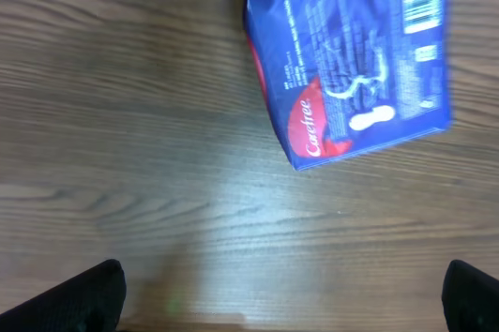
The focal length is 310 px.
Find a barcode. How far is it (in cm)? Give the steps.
Location: (417, 15)
Edges: (404, 16), (440, 16)
Apparent size = 440 - 404 = 36 px
Real size ≈ 2.2 cm
Depth = focal length * real size / apparent size = 310 * 2.2 / 36 = 18.9 cm
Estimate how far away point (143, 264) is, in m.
0.33
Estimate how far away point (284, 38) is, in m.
0.18
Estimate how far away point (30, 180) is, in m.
0.27
